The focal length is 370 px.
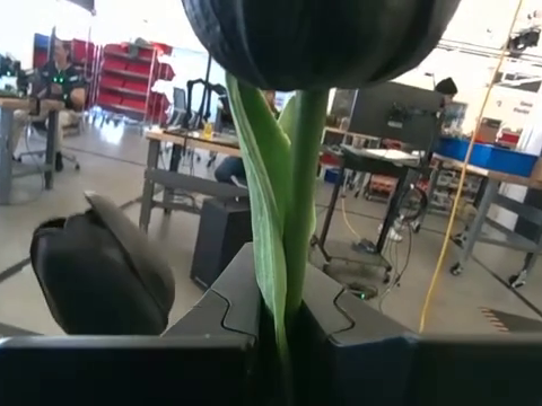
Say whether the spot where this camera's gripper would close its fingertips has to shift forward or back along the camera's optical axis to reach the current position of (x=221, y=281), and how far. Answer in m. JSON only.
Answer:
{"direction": "back", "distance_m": 0.032}

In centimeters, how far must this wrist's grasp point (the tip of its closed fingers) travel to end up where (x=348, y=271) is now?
296.1

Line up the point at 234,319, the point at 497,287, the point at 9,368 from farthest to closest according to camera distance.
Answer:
the point at 497,287 → the point at 234,319 → the point at 9,368

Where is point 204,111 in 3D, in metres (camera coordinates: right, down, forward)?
(-0.532, -0.737, 2.902)

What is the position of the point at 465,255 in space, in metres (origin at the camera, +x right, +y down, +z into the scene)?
(1.754, 0.475, 3.497)

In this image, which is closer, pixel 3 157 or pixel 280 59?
pixel 280 59

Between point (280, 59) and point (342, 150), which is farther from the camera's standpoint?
point (342, 150)

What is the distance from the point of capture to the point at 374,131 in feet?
9.096

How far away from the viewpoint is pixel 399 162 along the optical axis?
8.826 ft

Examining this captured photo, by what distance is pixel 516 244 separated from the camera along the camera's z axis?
3.514 m

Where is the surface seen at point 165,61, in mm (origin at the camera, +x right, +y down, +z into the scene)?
(-1411, -1892, 4767)

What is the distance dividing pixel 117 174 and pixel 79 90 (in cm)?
110.7

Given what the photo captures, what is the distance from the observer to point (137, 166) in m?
4.620

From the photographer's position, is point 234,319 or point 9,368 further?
point 234,319

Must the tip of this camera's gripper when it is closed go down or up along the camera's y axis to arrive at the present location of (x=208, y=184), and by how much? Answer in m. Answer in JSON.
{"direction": "up", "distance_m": 0.146}

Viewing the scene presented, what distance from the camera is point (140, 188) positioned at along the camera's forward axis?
378.4 centimetres

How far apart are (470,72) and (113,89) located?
4.711 metres

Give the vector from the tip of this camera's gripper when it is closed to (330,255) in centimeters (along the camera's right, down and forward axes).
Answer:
(46.1, 39.6, 286.1)

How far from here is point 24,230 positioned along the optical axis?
238.9cm

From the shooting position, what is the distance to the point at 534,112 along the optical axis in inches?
191.35

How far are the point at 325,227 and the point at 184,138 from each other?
139.1 cm

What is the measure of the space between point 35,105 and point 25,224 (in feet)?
3.279

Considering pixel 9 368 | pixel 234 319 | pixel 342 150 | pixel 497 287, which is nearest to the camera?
pixel 9 368

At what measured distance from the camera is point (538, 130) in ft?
15.914

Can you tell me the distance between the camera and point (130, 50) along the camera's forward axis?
4732 mm
